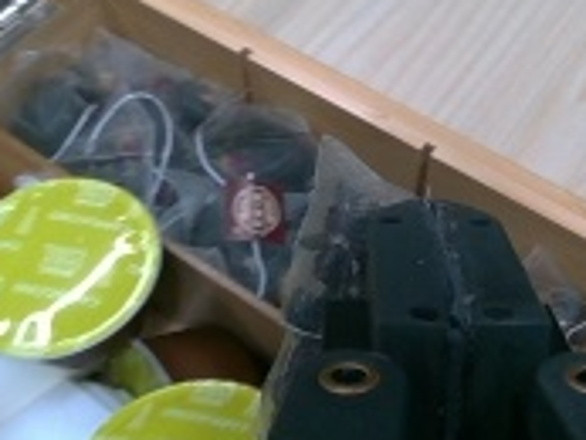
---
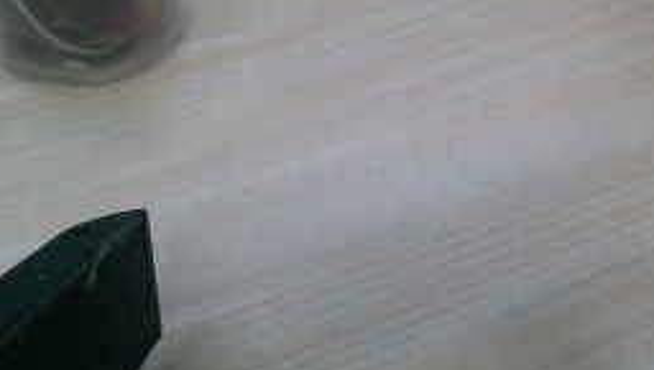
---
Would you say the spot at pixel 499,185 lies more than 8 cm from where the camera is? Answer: Yes
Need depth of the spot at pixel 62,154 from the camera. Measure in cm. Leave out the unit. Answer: 12.6
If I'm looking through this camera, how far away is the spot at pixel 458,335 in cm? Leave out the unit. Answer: 10.7
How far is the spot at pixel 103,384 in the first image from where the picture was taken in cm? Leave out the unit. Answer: 21.6
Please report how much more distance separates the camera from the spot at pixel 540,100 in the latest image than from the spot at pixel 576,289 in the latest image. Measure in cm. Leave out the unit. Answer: 2.6
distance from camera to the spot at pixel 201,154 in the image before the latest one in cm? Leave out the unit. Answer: 24.4
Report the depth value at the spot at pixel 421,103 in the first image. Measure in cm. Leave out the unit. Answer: 33.0
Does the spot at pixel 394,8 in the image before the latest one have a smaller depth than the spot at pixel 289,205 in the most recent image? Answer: No
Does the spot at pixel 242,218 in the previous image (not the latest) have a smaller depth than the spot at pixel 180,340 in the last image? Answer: No
